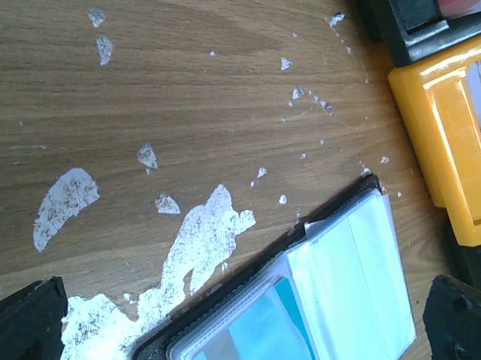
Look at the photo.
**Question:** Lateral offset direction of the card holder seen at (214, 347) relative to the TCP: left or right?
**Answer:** left

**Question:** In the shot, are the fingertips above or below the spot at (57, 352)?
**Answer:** above

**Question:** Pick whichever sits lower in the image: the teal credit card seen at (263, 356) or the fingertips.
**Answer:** the teal credit card seen at (263, 356)

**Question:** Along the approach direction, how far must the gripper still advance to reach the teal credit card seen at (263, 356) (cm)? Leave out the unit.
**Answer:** 3.5

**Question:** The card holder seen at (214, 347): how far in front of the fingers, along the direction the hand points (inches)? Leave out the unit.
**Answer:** 1.0

